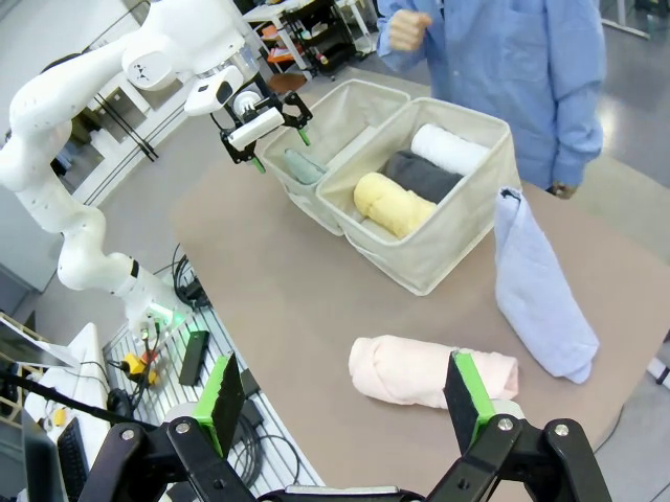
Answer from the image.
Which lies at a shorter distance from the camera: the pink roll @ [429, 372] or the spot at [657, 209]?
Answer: The pink roll @ [429, 372] is closer to the camera.
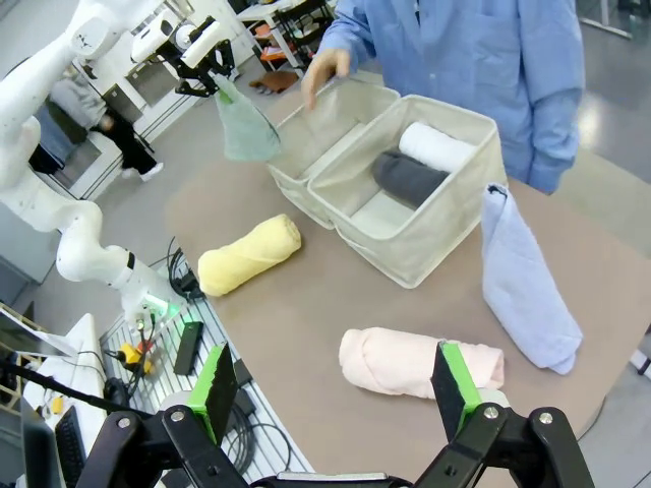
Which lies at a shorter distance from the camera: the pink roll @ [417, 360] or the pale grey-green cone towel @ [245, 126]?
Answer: The pink roll is closer to the camera.
